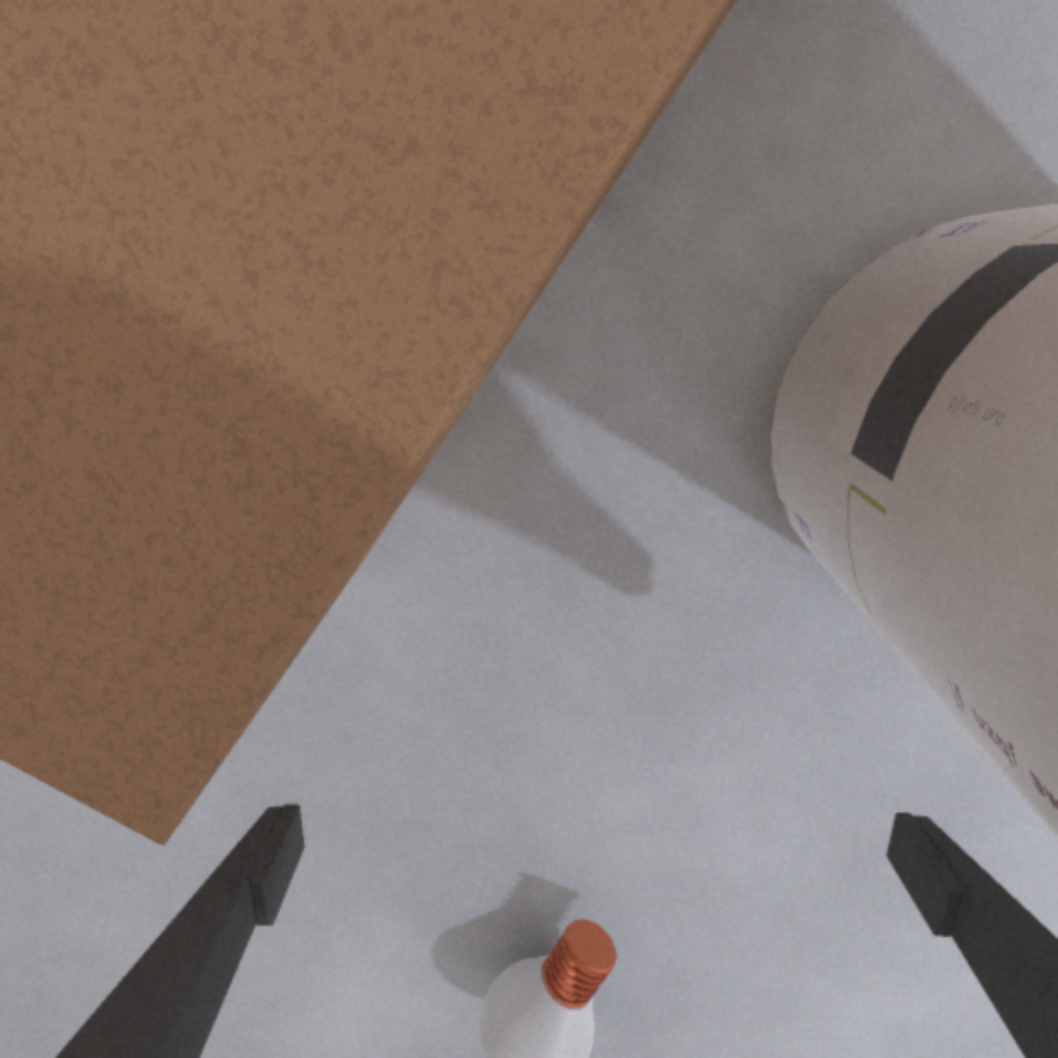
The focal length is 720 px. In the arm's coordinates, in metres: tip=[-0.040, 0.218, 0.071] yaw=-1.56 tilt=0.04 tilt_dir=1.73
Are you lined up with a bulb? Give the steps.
Bulb: at (548, 998)
Going straight down, the gripper lands at: (586, 651)
Error right in the image ≈ -0.007 m
Error up in the image ≈ -0.082 m
Image right, in the arm's axes = (cos(yaw), sin(yaw)) = (cos(-1.56), sin(-1.56)) = (0.011, -1.000)
Image up, in the arm's axes = (-sin(yaw), cos(yaw)) = (1.000, 0.011)
Move = error right × image right + error up × image up = -0.007 × (0.011, -1.000) + (-0.082) × (1.000, 0.011) = (-0.082, 0.006) m
New position = tip + move = (-0.040, 0.218) + (-0.082, 0.006) = (-0.122, 0.224) m
Length of the move = √((-0.082)² + 0.006²) = 0.082 m
Lined up (within 0.02 m)? 0.082 ≥ 0.02, so no
